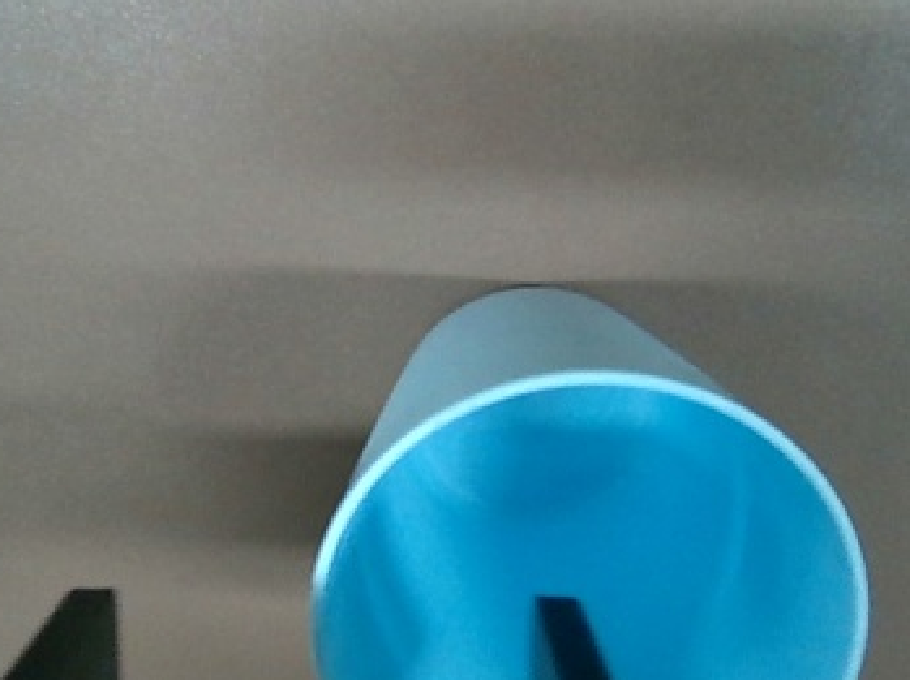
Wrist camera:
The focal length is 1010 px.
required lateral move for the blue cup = Right
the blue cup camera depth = 219 millimetres
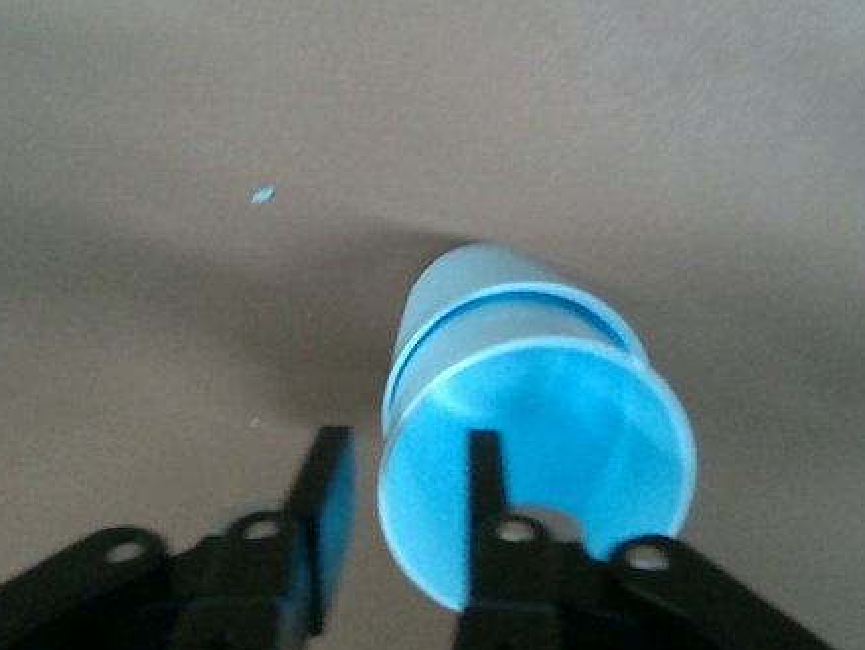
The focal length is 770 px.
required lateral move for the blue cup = Right
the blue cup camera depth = 235 millimetres
